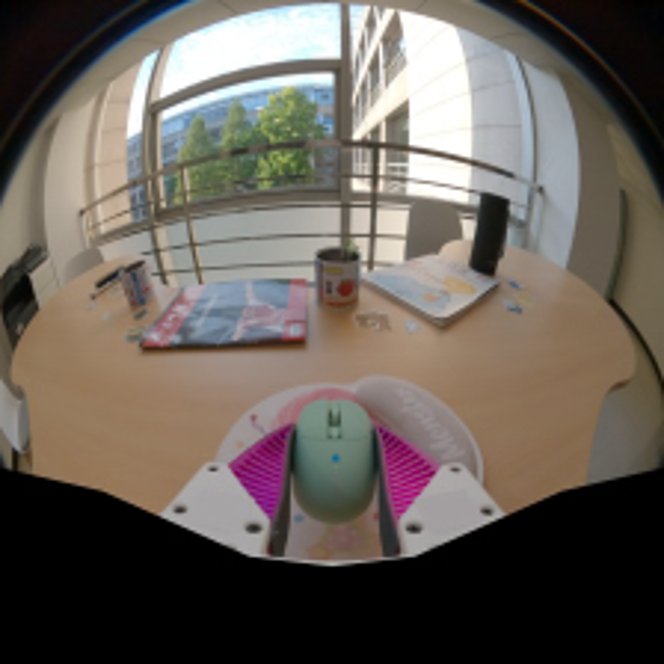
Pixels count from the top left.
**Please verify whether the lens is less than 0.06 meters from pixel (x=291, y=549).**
no

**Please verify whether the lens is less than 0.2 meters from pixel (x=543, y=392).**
no

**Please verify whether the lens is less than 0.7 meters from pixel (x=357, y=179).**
no

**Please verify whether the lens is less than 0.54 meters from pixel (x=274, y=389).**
yes

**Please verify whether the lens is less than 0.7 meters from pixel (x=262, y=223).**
no

